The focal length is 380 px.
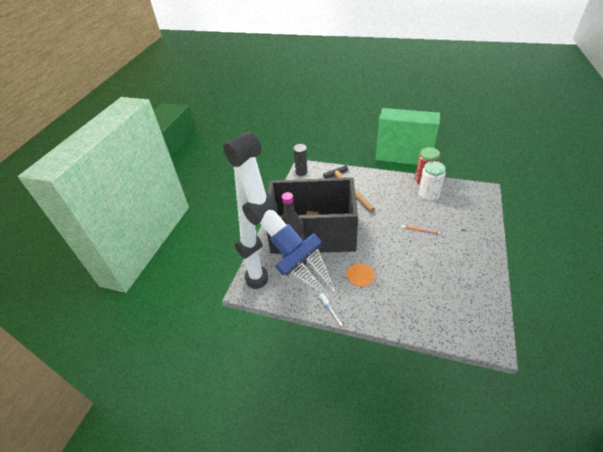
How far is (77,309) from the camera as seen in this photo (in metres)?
2.31

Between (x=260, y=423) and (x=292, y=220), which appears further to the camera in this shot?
(x=260, y=423)

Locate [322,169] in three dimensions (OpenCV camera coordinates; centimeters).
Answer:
(9.3, -25.1, 166.6)

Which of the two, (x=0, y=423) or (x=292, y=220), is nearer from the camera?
(x=292, y=220)

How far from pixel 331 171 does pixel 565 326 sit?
5.119 ft

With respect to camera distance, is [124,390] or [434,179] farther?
[124,390]

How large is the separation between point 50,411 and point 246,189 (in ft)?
5.05

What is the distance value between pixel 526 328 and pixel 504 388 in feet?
1.28

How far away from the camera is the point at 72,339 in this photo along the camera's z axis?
216.7 cm

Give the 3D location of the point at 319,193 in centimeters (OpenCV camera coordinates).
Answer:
(6.7, -11.8, 137.7)

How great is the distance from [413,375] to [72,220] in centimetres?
190.1

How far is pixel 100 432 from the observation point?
70.92 inches

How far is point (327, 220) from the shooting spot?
1.21m

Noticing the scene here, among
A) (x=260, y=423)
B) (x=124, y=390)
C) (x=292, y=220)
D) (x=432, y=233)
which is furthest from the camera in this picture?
(x=124, y=390)

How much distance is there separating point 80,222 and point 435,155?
5.711ft

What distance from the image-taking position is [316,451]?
5.534 ft

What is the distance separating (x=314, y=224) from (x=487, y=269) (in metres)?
0.58

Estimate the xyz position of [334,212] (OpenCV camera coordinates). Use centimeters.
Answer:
(12.4, -5.2, 144.2)

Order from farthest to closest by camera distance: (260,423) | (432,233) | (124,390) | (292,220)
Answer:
(124,390) → (260,423) → (432,233) → (292,220)

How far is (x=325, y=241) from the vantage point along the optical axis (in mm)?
1283

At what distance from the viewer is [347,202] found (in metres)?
1.41

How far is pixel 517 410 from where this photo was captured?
69.03 inches

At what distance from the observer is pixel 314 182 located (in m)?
1.34
